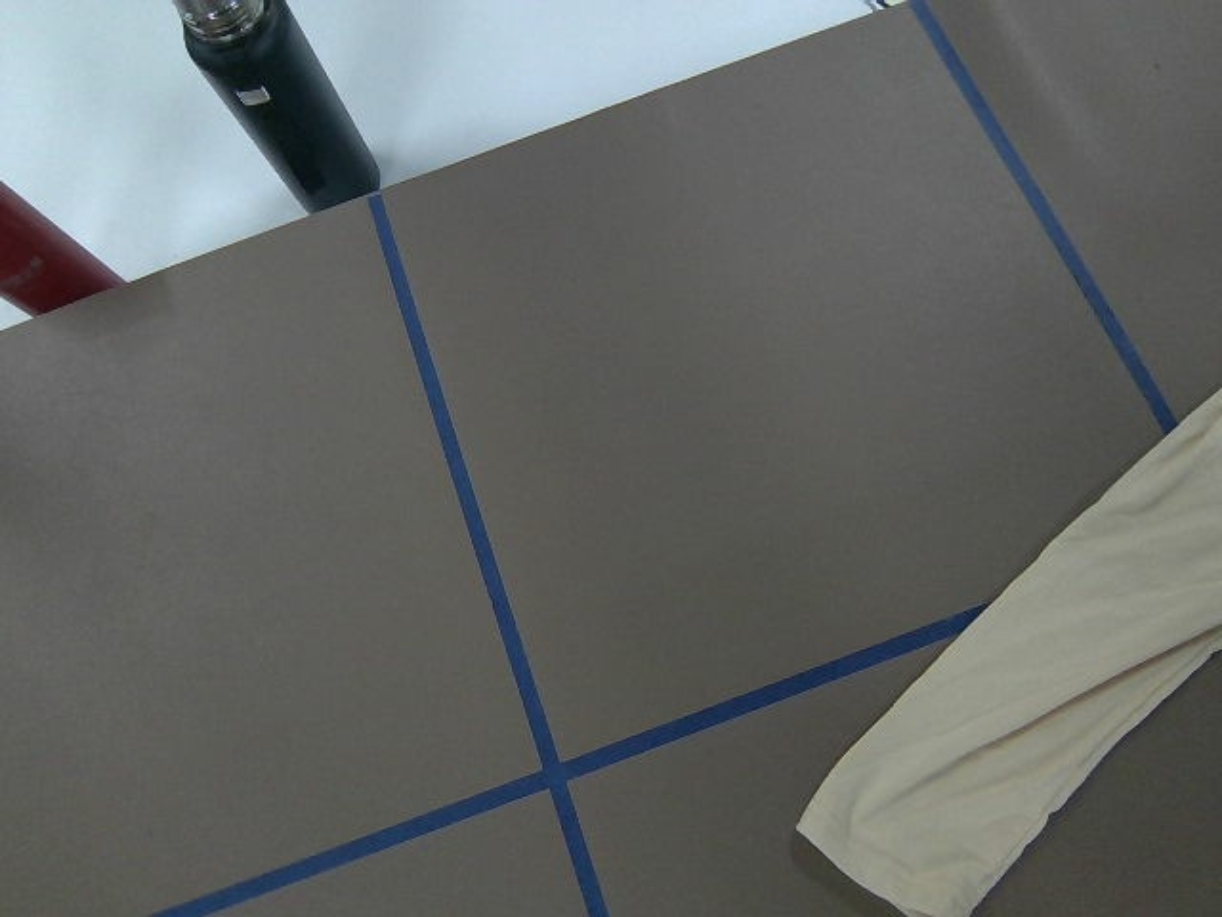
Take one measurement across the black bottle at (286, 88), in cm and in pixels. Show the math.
True size ≈ 6.6 cm
Endpoints: (238, 116), (321, 69)
Apparent size = √((321 - 238)² + (116 - 69)²) = 95 px
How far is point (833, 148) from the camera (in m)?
0.59
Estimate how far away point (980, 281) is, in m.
0.55
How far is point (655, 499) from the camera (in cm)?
52.8
